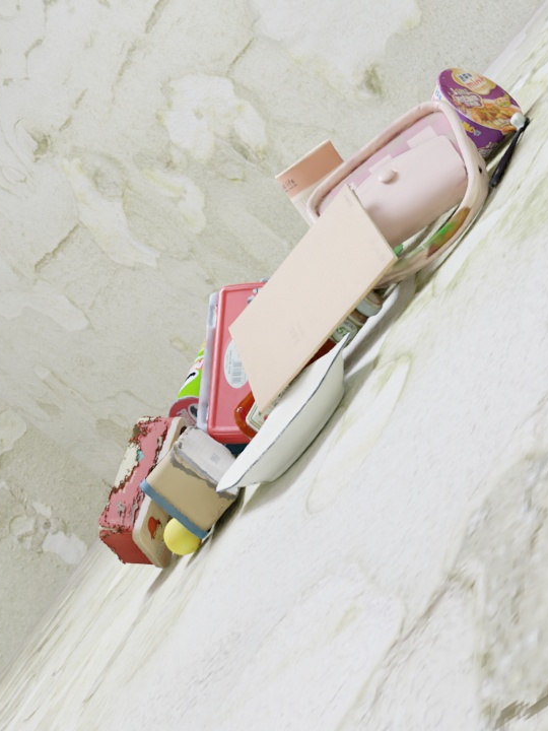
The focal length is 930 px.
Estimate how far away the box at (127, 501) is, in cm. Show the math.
Edge pixels: (148, 416), (133, 564)
Real span ≈ 17.5 cm
Span in pixels = √((148 - 133)² + (564 - 416)²) = 149 px
Distance = focal length × real span / span in pixels = 930 × 17.5 / 149 = 109.2 cm
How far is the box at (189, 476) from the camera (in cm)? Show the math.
Edge pixels: (223, 444), (168, 514)
Real span ≈ 9.3 cm
Span in pixels = √((223 - 168)² + (514 - 444)²) = 89 px
Distance = focal length × real span / span in pixels = 930 × 9.3 / 89 = 97.2 cm
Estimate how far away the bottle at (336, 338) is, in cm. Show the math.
Edge pixels: (243, 427), (383, 292)
Real span ≈ 20.3 cm
Span in pixels = √((383 - 243)² + (427 - 292)²) = 194 px
Distance = focal length × real span / span in pixels = 930 × 20.3 / 194 = 97.3 cm
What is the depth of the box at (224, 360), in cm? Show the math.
Edge pixels: (246, 283), (235, 453)
Real span ≈ 20.8 cm
Span in pixels = √((246 - 235)² + (453 - 283)²) = 170 px
Distance = focal length × real span / span in pixels = 930 × 20.8 / 170 = 113.8 cm
